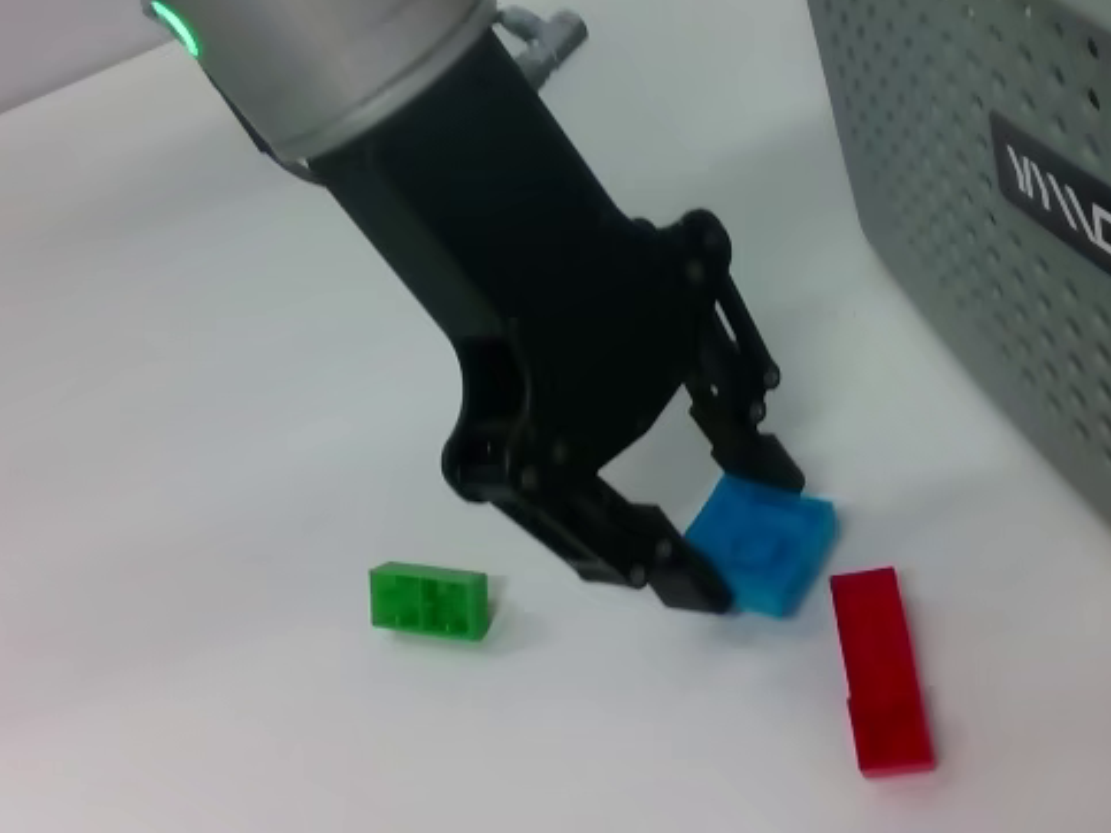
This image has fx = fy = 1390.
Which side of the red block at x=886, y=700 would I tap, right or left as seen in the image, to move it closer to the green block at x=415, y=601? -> right
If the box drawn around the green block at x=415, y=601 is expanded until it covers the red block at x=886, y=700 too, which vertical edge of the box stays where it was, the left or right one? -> left
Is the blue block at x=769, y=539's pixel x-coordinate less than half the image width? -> no
